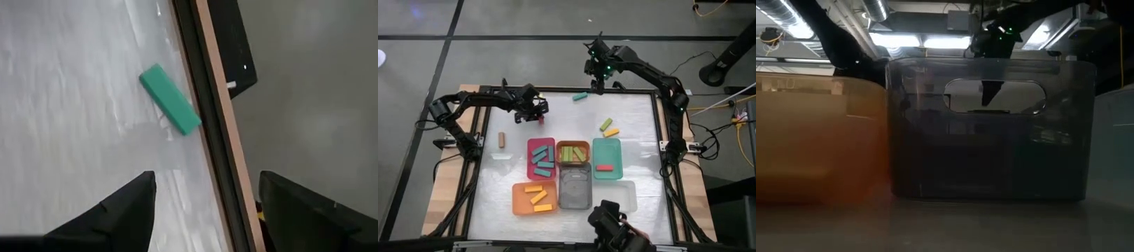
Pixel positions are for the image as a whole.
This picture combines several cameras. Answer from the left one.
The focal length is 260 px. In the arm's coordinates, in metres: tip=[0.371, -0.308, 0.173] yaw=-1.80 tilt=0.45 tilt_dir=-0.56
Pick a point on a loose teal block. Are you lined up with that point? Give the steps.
Loose teal block: at (170, 100)
Where the gripper would land: (165, 168)
Offset right in the image: about 0.003 m
Offset up in the image: about 0.072 m
Image right, in the arm's axes = (cos(yaw), sin(yaw)) = (cos(-1.80), sin(-1.80)) = (-0.227, -0.974)
Image up, in the arm's axes = (-sin(yaw), cos(yaw)) = (0.974, -0.227)
Move = offset right * image right + offset up * image up = 0.003 * (-0.227, -0.974) + 0.072 * (0.974, -0.227) = (0.069, -0.019) m
Target = tip + move = (0.371, -0.308) + (0.069, -0.019) = (0.440, -0.327) m
Distance to move = sqrt(0.069^2 + (-0.019)^2) = 0.072 m
Lined up (within 0.02 m)? 0.072 >= 0.02, so no
